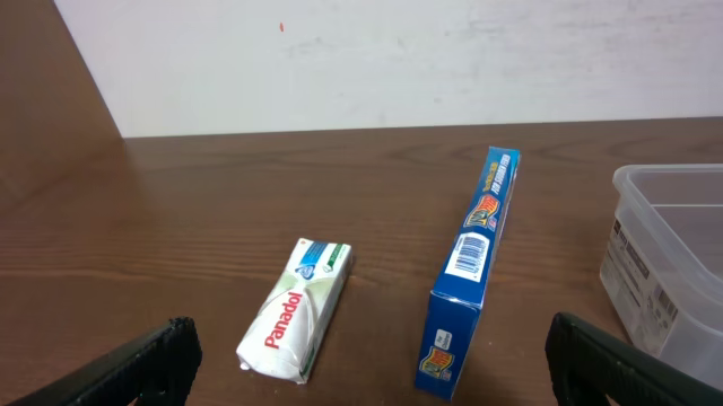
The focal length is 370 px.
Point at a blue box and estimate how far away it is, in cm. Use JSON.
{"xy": [460, 287], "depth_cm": 18.5}
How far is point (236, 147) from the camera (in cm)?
61.0
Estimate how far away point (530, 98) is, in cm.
55.8
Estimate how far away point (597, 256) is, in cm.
33.3
